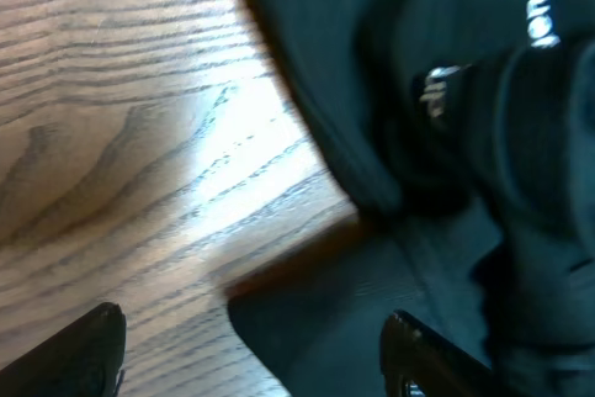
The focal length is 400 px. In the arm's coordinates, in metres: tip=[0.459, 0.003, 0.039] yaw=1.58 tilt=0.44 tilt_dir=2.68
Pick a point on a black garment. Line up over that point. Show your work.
Black garment: at (371, 21)
Where the gripper would land: (225, 270)
Gap right in the image ≈ 0.050 m
Gap up in the image ≈ 0.087 m
Image right, in the arm's axes = (cos(yaw), sin(yaw)) = (cos(1.58), sin(1.58)) = (-0.009, 1.000)
Image up, in the arm's axes = (-sin(yaw), cos(yaw)) = (-1.000, -0.009)
Move = gap right * image right + gap up * image up = 0.050 * (-0.009, 1.000) + 0.087 * (-1.000, -0.009) = (-0.087, 0.049) m
Goal = tip + move = (0.459, 0.003) + (-0.087, 0.049) = (0.372, 0.052) m
Distance to move = sqrt((-0.087)^2 + 0.049^2) = 0.100 m
Already lined up (within 0.02 m)? 0.100 >= 0.02, so no
